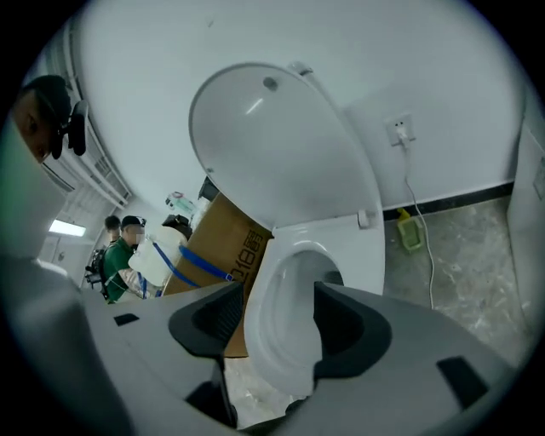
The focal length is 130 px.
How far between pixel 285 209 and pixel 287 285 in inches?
11.06

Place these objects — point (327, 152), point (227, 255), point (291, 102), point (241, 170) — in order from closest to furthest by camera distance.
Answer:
point (291, 102) < point (327, 152) < point (241, 170) < point (227, 255)

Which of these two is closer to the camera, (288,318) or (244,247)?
(288,318)

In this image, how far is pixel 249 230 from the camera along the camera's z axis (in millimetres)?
559

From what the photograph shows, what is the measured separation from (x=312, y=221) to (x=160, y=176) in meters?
1.560

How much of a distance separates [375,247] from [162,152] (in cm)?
127.3

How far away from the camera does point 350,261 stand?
238 mm

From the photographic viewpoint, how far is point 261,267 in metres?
0.435

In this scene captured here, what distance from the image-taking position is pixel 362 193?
216 millimetres

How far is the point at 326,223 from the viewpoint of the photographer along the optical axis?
31.2cm

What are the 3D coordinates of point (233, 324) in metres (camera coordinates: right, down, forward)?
(-0.029, 0.075, 0.074)

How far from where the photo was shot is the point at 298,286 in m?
0.437

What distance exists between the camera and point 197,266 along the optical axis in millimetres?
389

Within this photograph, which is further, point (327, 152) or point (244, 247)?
point (244, 247)

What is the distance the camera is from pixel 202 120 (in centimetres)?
21.5

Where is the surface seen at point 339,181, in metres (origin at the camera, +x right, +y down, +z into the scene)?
(0.121, -0.070, 0.219)

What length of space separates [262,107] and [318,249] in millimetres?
316

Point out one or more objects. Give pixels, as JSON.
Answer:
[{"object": "seat", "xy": [271, 358]}]
